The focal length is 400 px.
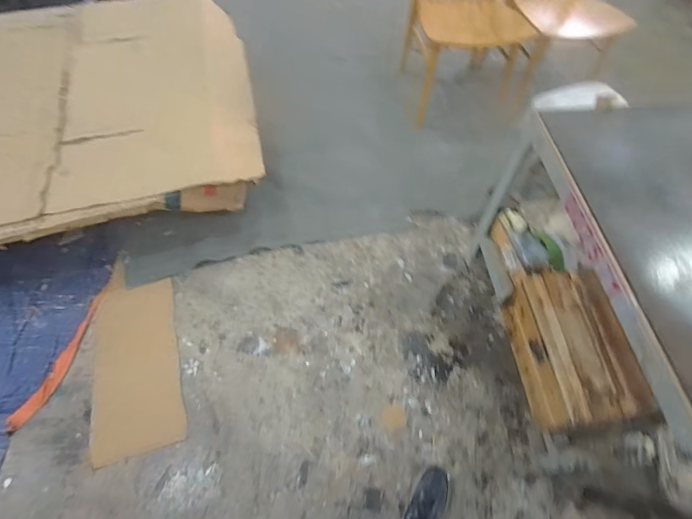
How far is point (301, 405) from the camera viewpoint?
53.07 inches

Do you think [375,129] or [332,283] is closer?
[332,283]

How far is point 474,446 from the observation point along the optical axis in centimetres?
127.1

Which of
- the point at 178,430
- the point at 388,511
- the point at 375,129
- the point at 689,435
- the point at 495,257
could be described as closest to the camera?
the point at 689,435

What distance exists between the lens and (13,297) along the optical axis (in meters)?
1.550

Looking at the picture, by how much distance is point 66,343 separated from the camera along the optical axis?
1446 millimetres

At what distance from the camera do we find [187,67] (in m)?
1.659

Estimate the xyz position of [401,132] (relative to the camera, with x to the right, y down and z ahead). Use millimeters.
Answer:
(269, -613, 1872)

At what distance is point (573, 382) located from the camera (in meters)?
0.978

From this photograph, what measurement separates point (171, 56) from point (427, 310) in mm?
1431

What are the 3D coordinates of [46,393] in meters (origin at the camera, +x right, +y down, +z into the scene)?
(-0.894, 0.396, 1.368)

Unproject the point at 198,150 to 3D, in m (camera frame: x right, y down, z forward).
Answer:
(-0.569, -0.436, 1.633)

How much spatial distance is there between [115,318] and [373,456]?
98.7cm

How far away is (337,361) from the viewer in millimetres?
1412

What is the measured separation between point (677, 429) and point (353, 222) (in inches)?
51.84

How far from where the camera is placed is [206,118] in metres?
1.642

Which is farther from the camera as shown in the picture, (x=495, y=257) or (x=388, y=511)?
(x=495, y=257)

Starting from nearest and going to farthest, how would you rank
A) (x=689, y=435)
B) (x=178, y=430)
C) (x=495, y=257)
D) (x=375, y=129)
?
1. (x=689, y=435)
2. (x=495, y=257)
3. (x=178, y=430)
4. (x=375, y=129)

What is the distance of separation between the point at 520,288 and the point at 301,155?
110.6 cm

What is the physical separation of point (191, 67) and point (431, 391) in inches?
61.19

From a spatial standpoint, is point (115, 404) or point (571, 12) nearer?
point (115, 404)

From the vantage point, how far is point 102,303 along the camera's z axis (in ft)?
4.999

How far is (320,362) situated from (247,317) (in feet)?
1.020
